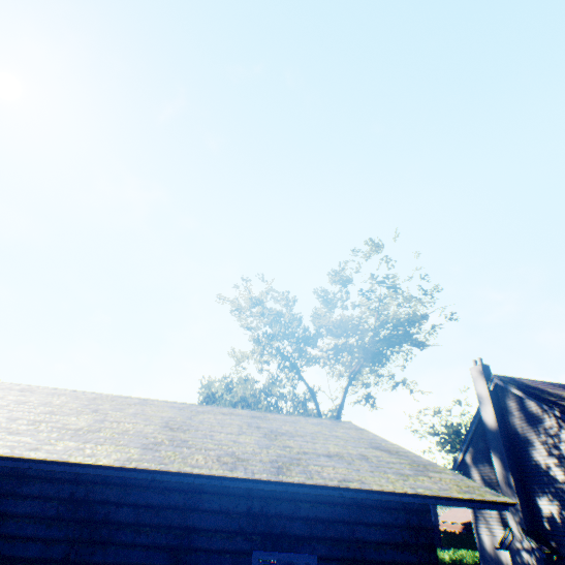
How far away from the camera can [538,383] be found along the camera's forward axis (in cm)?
1929

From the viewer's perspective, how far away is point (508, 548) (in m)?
16.5

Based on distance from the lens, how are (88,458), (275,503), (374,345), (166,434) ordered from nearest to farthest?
(88,458) → (275,503) → (166,434) → (374,345)

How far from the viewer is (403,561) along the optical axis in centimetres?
538

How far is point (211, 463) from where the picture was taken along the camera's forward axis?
483 centimetres

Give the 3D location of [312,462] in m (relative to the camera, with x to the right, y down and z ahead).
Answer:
(0.50, 3.12, 5.64)

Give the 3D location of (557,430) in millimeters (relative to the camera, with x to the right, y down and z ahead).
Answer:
(12882, 7027, 15837)

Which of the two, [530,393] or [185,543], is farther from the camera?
[530,393]

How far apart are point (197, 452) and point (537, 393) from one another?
63.0 ft

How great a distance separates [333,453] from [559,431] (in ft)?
51.0

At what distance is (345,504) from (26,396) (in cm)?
815

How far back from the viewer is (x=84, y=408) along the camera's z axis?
7.62 metres

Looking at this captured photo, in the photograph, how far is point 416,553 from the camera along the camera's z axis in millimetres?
5481

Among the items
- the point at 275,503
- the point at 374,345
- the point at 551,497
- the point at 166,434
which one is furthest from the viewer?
the point at 374,345

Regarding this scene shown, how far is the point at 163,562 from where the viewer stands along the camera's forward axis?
187 inches

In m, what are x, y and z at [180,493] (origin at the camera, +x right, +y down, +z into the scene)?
(-1.68, 3.47, 5.26)

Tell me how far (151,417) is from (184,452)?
2.90 meters

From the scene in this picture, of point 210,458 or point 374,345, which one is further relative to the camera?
point 374,345

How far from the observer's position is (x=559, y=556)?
47.7ft

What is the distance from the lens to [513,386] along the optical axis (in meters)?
17.9

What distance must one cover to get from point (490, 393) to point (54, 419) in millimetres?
21459

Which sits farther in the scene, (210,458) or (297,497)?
(297,497)

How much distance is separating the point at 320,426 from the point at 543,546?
555 inches
